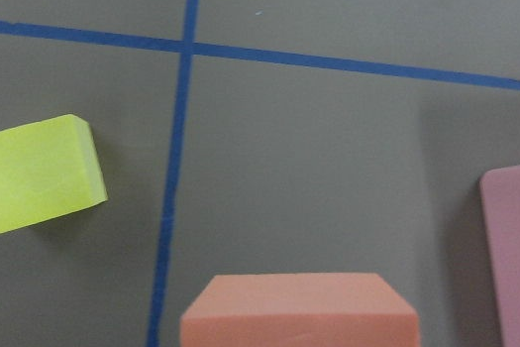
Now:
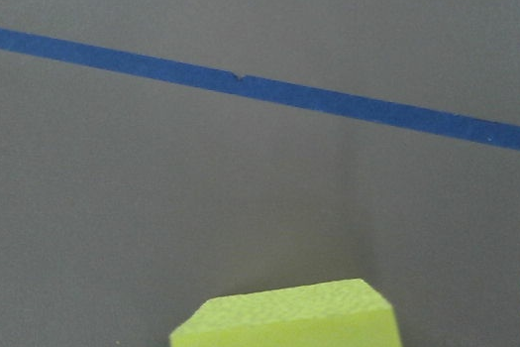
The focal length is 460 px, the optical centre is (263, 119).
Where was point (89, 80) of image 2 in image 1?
out of view
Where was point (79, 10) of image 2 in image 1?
out of view
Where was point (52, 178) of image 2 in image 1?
out of view
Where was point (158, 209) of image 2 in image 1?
out of view
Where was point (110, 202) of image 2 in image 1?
out of view
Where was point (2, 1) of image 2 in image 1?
out of view
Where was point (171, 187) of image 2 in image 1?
out of view
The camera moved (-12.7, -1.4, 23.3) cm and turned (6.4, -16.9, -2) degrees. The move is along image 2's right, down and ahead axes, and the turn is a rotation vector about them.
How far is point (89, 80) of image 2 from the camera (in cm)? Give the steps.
Match in image 1: out of view, so can't triangulate
Depth ≈ 20.7 cm
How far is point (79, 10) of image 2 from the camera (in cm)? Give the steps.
Match in image 1: out of view, so can't triangulate
Depth ≈ 21.5 cm
